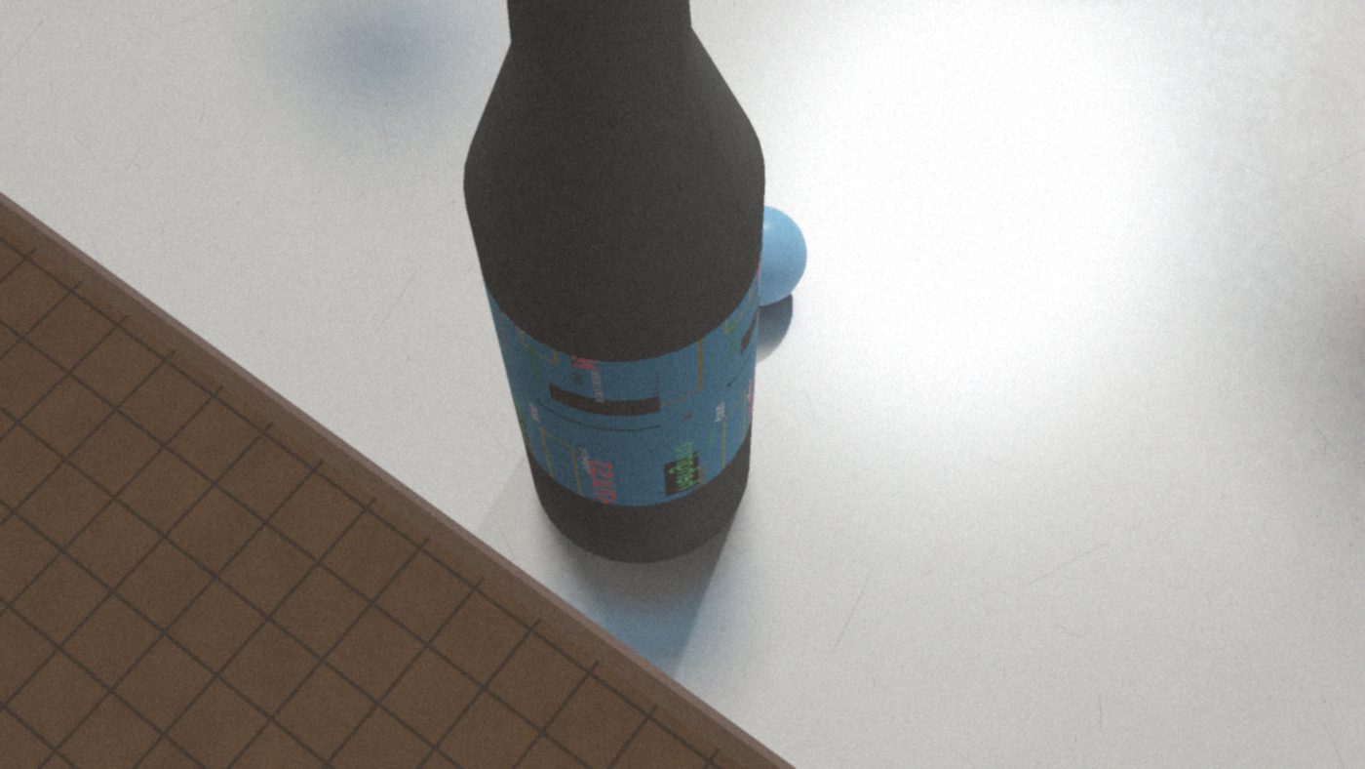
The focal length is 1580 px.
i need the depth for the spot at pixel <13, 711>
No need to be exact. 49 inches
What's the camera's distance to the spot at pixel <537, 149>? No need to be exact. 11 inches
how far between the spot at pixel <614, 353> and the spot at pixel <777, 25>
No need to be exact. 9 inches
